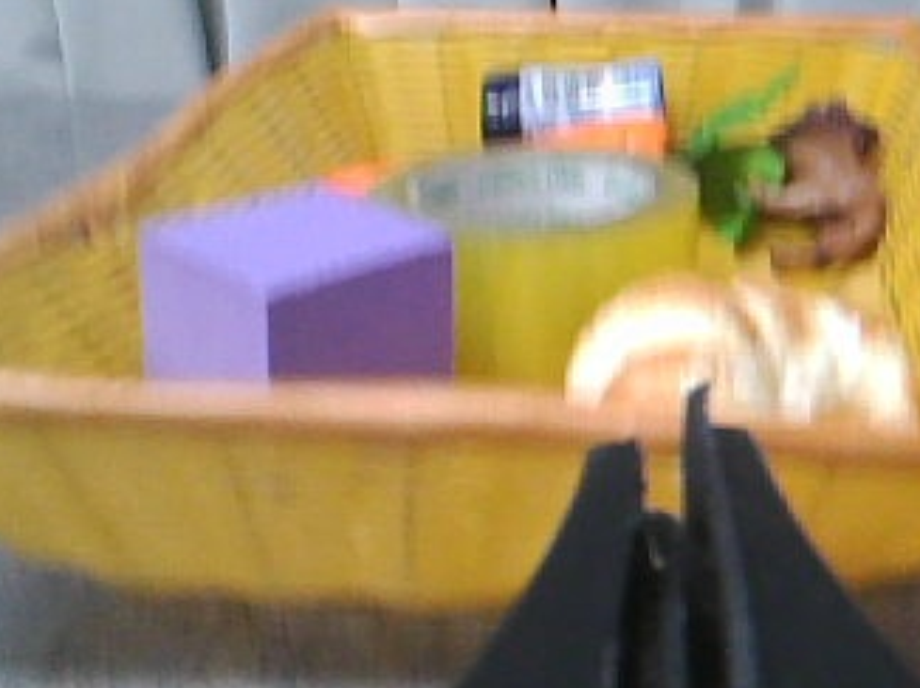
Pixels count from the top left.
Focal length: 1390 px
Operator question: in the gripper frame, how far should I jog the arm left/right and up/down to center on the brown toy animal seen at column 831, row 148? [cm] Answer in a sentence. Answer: The gripper should go 6.7 centimetres to the right and 11.9 centimetres down.
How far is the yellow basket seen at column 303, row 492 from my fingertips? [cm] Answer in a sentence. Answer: The gap from the gripper tips to the yellow basket seen at column 303, row 492 is around 19.4 centimetres.
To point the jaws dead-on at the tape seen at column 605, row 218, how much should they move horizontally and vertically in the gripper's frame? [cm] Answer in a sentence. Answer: Move the gripper 1.9 centimetres to the left and 10.1 centimetres down.
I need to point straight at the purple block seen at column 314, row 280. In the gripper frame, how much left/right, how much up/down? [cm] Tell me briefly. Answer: It's 8.6 centimetres to the left and 7.4 centimetres down.
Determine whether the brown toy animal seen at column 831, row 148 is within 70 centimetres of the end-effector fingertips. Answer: yes
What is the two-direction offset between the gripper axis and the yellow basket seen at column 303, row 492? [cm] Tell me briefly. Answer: Go 7.6 centimetres to the left and 9.6 centimetres down.
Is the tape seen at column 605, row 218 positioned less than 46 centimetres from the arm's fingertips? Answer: yes
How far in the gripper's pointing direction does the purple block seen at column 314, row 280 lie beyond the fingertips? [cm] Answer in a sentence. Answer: The gripper's remaining advance to be level with the purple block seen at column 314, row 280 is 20.9 centimetres.
